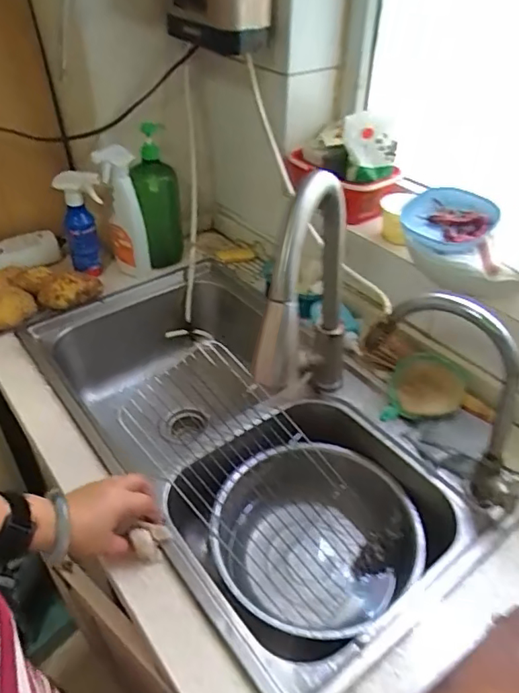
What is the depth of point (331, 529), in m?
0.71
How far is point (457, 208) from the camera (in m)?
0.79
